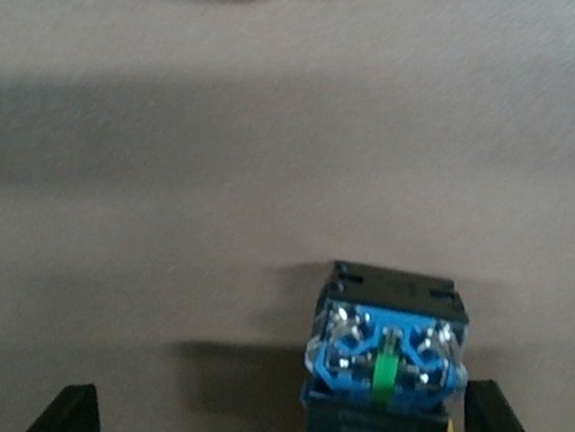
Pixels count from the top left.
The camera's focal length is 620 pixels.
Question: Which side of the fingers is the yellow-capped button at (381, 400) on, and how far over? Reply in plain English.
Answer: 24 mm to the right to line up with the yellow-capped button at (381, 400).

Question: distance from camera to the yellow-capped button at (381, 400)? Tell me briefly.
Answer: About 143 mm.

